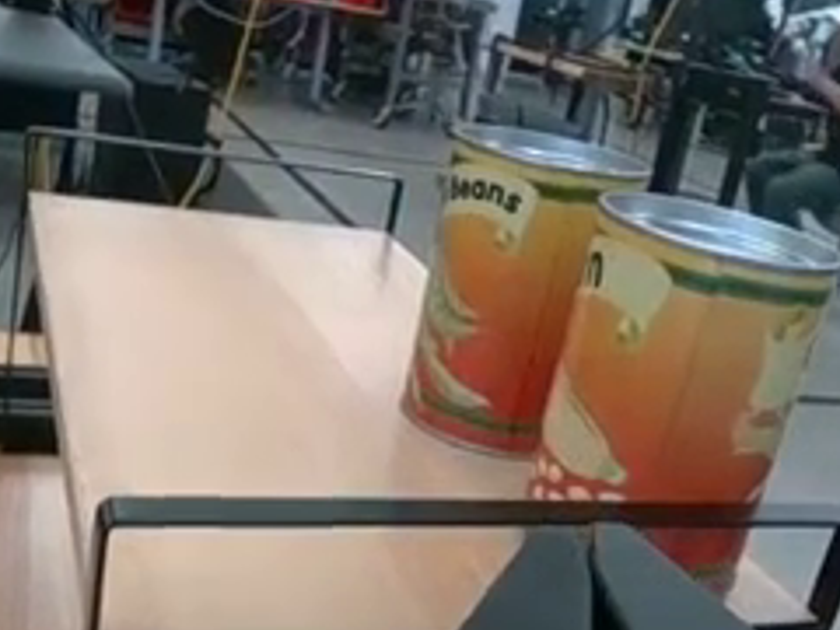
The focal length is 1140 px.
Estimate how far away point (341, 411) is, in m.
0.396
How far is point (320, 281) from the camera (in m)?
0.536
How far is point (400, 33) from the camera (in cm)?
506.8
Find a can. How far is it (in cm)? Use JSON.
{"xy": [705, 292], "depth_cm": 28.1}
